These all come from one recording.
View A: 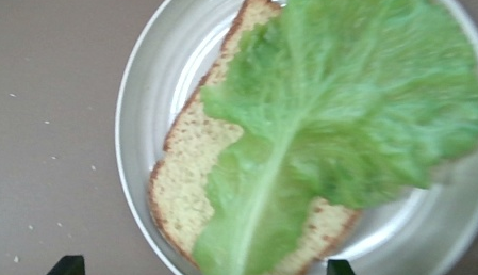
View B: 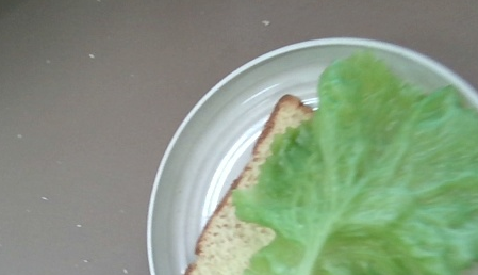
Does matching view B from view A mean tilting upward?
yes
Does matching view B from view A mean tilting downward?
no
